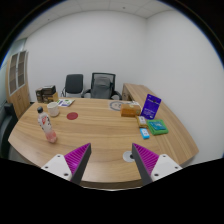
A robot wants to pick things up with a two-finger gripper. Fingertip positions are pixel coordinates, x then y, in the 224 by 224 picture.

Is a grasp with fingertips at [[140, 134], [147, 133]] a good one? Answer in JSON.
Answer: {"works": true}

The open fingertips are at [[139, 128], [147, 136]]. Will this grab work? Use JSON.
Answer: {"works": false, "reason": "finger_hits_object"}

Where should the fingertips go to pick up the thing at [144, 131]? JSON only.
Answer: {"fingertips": [[137, 133], [148, 131]]}

